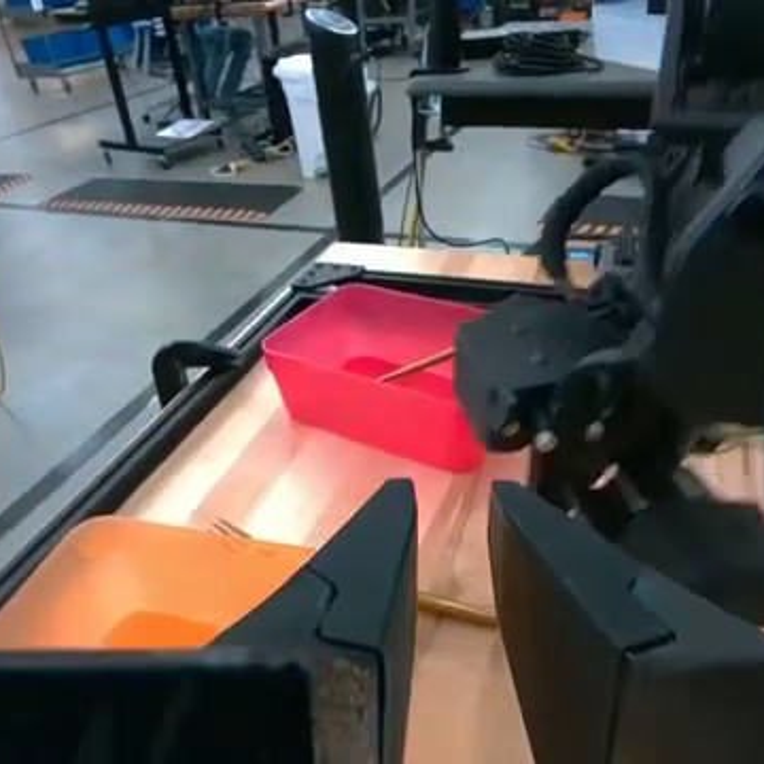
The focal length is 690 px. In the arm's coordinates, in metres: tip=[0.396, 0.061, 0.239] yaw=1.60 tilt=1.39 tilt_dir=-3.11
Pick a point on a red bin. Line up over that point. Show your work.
Red bin: pixel (368, 408)
Going straight down, the gripper lands: below the picture
Error right in the picture ≈ -0.036 m
Error up in the picture ≈ 0.330 m
Picture right, in the arm's axes = (cos(yaw), sin(yaw)) = (cos(1.60), sin(1.60)) = (-0.029, 1.000)
Picture up, in the arm's axes = (-sin(yaw), cos(yaw)) = (-1.000, -0.029)
Move = error right × picture right + error up × picture up = -0.036 × (-0.029, 1.000) + 0.330 × (-1.000, -0.029) = (-0.329, -0.046) m
New position = tip + move = (0.396, 0.061) + (-0.329, -0.046) = (0.067, 0.015) m
Distance to move = √((-0.329)² + (-0.046)²) = 0.332 m
Lined up to begin with (within 0.02 m)? 0.332 ≥ 0.02, so no
